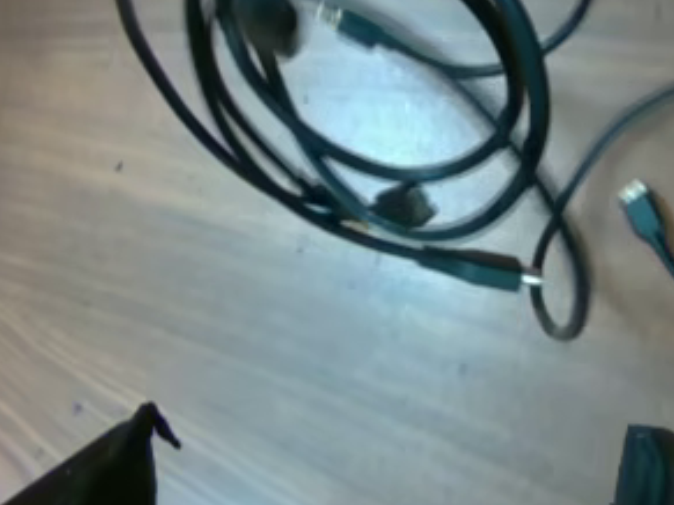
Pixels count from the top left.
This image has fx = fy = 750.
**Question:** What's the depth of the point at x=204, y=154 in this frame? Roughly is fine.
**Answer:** 558 millimetres

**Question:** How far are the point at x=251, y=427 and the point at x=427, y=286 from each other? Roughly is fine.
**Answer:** 155 millimetres

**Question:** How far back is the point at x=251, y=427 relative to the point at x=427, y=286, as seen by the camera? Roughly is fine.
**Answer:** 65 millimetres

